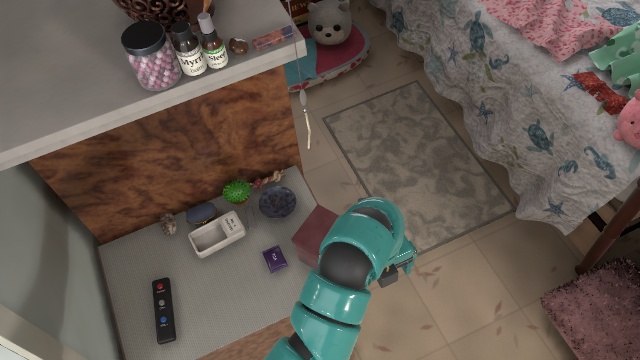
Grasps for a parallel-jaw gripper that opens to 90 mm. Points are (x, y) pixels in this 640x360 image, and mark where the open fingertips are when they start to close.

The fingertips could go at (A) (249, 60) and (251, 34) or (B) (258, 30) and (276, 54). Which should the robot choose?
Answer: B

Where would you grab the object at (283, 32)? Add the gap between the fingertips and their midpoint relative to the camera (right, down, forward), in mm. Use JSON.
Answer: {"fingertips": [[268, 30], [280, 48]], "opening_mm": 43, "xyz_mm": [-66, -205, 805]}

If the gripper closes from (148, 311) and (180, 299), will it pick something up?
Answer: Yes

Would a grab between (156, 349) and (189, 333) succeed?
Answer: No

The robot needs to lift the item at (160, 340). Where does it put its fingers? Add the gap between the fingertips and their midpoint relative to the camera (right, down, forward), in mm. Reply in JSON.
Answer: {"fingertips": [[152, 312], [177, 305]], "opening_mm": 66, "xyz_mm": [-389, 323, 1384]}

